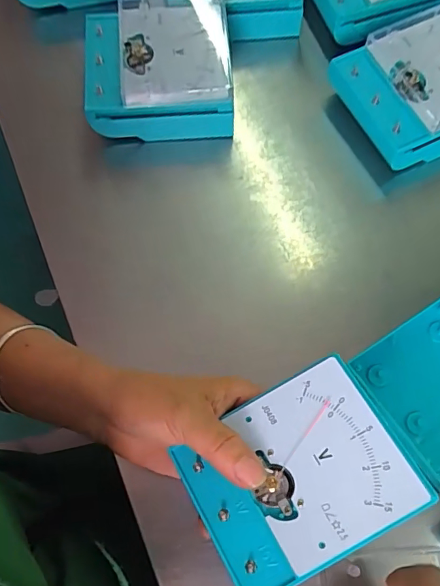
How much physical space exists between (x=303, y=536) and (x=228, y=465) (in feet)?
0.174

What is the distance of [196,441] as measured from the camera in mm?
243

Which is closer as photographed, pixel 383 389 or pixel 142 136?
pixel 383 389

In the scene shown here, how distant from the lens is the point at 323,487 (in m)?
0.231

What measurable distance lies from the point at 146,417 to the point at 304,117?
0.300m

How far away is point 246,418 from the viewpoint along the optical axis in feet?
0.843

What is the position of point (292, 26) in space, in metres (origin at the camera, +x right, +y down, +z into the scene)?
(0.065, -0.222, 0.470)

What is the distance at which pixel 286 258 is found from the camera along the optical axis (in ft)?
1.222

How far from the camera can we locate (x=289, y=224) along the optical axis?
38.8 cm

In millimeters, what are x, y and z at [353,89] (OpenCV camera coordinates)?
(106, -152, 412)

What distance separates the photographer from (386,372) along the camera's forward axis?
0.327 meters

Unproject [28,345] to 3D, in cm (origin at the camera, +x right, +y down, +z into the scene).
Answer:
(-12.4, 3.8, 30.8)

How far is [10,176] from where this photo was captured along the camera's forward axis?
1.338 meters

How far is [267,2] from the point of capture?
450 mm

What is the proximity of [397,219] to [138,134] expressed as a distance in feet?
0.726

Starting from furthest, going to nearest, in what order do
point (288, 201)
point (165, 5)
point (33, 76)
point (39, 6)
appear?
point (33, 76) > point (39, 6) > point (165, 5) > point (288, 201)

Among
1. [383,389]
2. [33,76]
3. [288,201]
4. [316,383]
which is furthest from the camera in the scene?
[33,76]

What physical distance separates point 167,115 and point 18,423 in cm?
47.2

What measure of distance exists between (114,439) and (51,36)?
40.1 centimetres

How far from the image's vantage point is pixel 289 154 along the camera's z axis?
1.374 feet

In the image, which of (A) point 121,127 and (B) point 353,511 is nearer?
(B) point 353,511

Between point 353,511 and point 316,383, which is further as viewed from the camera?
point 316,383

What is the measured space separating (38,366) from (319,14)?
0.378 meters
